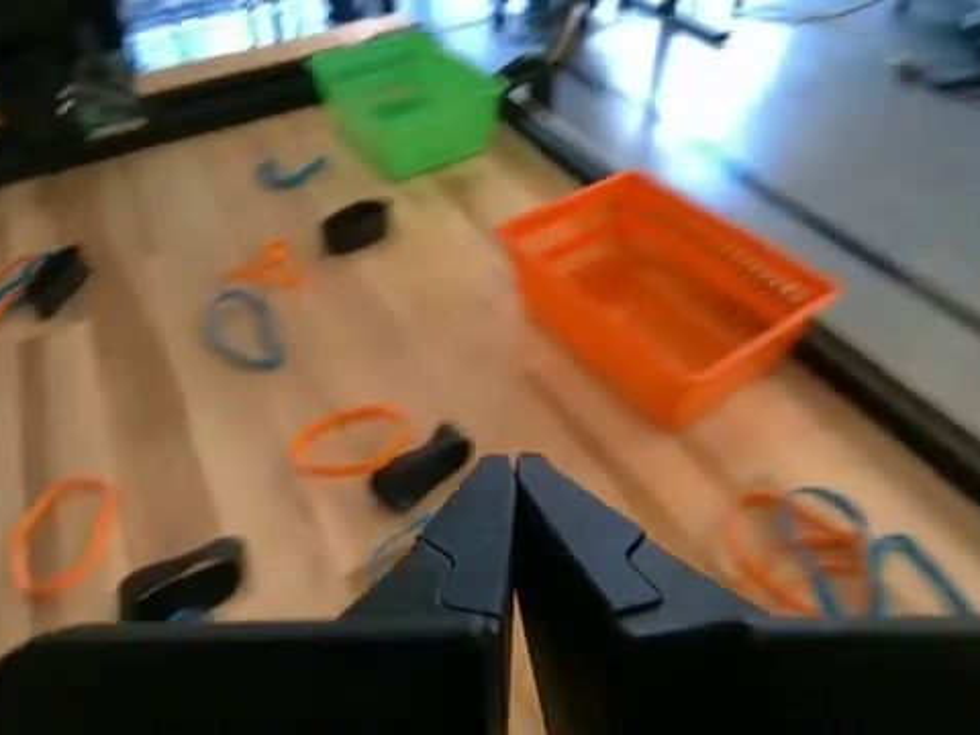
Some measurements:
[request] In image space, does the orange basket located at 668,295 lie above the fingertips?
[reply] Yes
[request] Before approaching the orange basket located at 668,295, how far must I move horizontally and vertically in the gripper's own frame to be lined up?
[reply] Right: 12.2cm, then down: 4.7cm
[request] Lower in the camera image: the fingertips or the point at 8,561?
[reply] The point at 8,561
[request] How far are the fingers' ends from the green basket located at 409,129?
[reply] About 43.8cm
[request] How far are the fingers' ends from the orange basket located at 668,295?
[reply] About 33.4cm
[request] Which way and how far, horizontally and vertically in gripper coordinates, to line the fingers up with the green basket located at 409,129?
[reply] Left: 4.6cm, then up: 4.9cm
